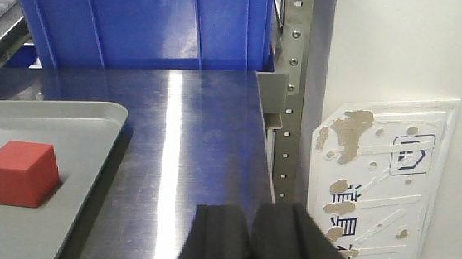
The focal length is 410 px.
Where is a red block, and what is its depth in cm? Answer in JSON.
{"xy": [21, 175], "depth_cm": 29.3}
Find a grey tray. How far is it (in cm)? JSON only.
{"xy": [26, 238], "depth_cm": 28.1}
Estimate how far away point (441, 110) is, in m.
0.850
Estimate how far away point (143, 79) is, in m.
0.540
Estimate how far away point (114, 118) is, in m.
0.426
